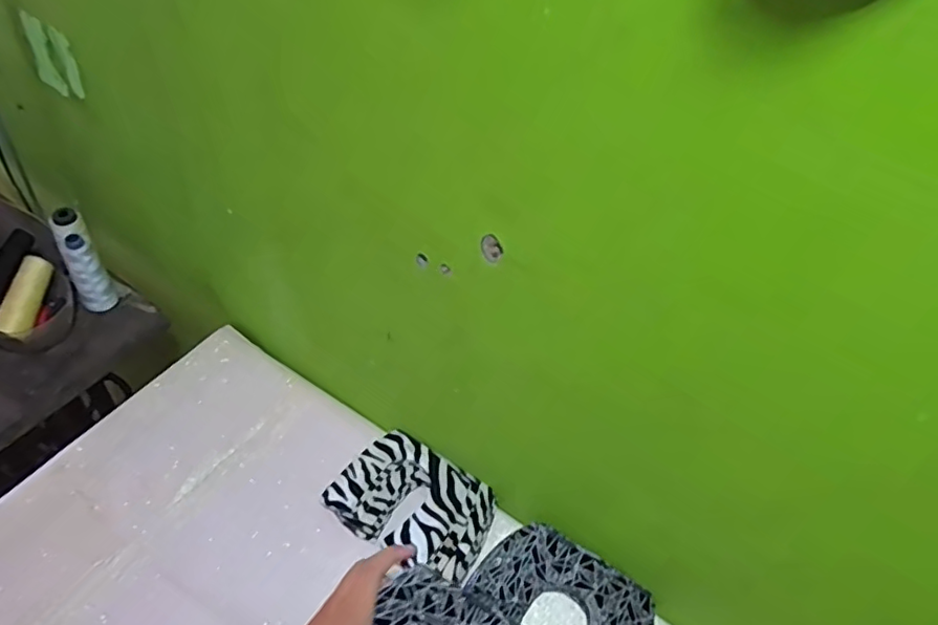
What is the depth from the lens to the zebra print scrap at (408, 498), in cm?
70.0
